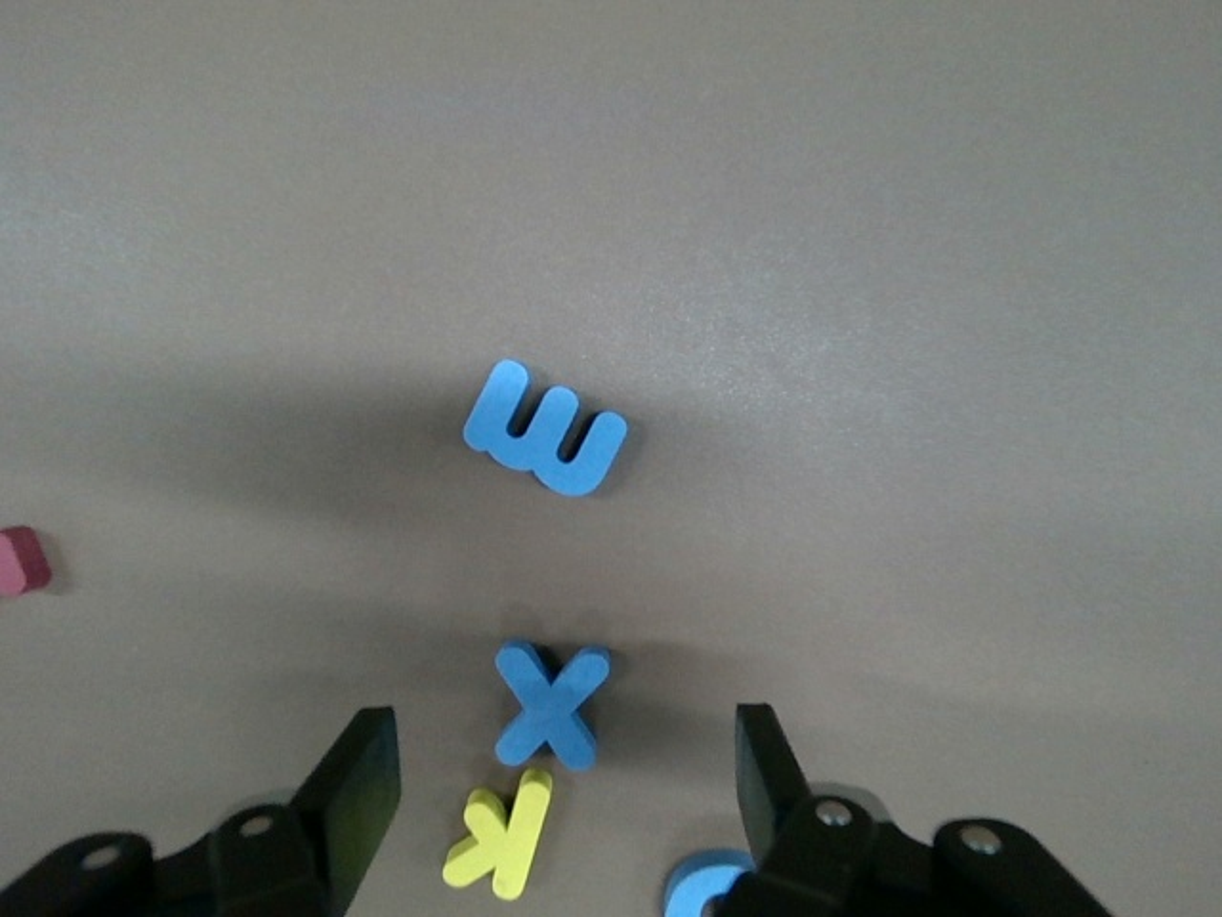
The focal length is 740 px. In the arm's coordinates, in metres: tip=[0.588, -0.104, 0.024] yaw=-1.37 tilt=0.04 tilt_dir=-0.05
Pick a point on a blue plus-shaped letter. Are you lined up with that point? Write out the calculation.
Blue plus-shaped letter: pixel (548, 721)
Going straight down, the gripper lands at: (571, 687)
Offset right in the picture ≈ -0.006 m
Offset up in the picture ≈ -0.009 m
Picture right, in the arm's axes = (cos(yaw), sin(yaw)) = (cos(-1.37), sin(-1.37)) = (0.199, -0.980)
Picture up, in the arm's axes = (-sin(yaw), cos(yaw)) = (0.980, 0.199)
Move = offset right · picture right + offset up · picture up = -0.006 · (0.199, -0.980) + (-0.009) · (0.980, 0.199) = (-0.010, 0.004) m
New position = tip + move = (0.588, -0.104) + (-0.010, 0.004) = (0.578, -0.100) m
Length of the move = √((-0.010)² + 0.004²) = 0.011 m
Lined up (within 0.02 m)? 0.011 < 0.02, so yes
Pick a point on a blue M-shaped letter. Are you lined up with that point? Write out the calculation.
Blue M-shaped letter: pixel (531, 449)
Going straight down, the gripper lands at: (571, 687)
Offset right in the picture ≈ -0.008 m
Offset up in the picture ≈ 0.062 m
Picture right, in the arm's axes = (cos(yaw), sin(yaw)) = (cos(-1.37), sin(-1.37)) = (0.199, -0.980)
Picture up, in the arm's axes = (-sin(yaw), cos(yaw)) = (0.980, 0.199)
Move = offset right · picture right + offset up · picture up = -0.008 · (0.199, -0.980) + 0.062 · (0.980, 0.199) = (0.059, 0.020) m
New position = tip + move = (0.588, -0.104) + (0.059, 0.020) = (0.647, -0.084) m
Length of the move = √(0.059² + 0.020²) = 0.062 m
Lined up (within 0.02 m)? 0.062 ≥ 0.02, so no
